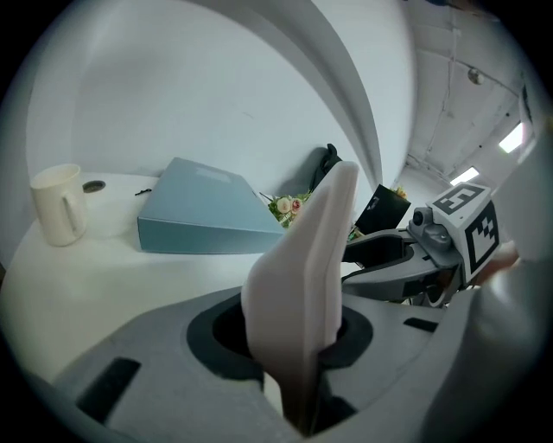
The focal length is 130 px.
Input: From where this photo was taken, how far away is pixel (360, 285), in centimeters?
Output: Pixel (360, 285) sits about 9.9 centimeters away.
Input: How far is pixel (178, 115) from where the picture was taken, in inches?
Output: 11.0 inches, roughly.
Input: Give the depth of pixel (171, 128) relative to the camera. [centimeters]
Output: The depth is 29.0 centimeters.
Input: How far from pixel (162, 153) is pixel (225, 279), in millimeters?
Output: ~444 millimeters
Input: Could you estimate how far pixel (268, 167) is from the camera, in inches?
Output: Around 24.0 inches.
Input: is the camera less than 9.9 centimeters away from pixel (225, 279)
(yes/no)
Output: No
